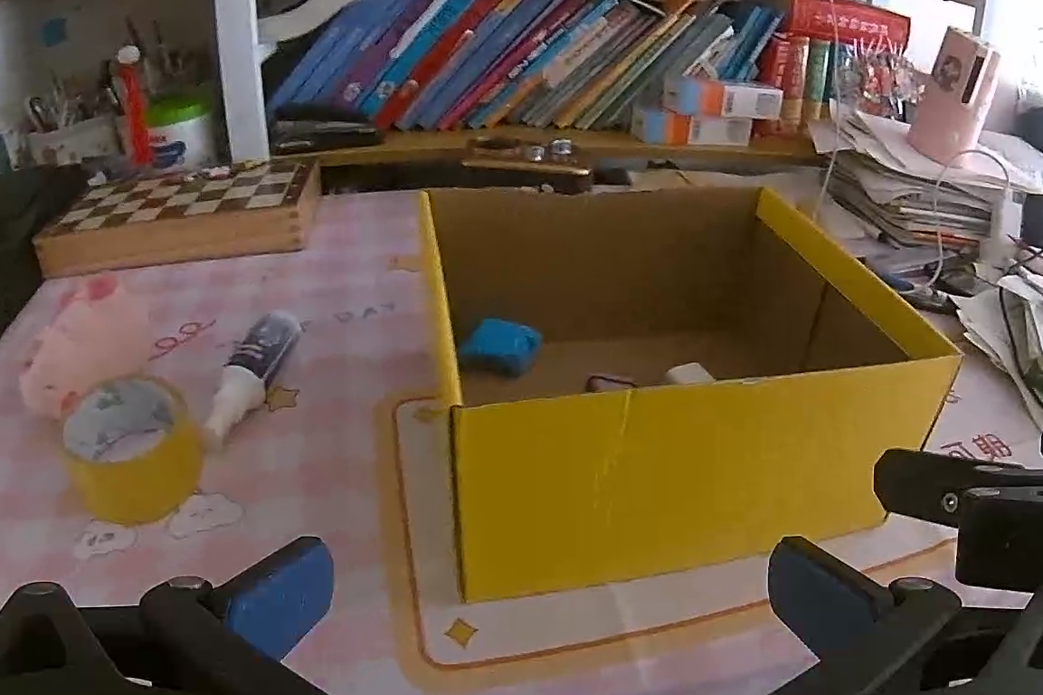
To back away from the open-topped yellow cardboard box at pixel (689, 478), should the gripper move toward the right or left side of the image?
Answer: left
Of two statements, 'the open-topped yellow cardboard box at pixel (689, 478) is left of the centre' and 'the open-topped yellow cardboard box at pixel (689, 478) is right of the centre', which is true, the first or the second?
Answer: the second
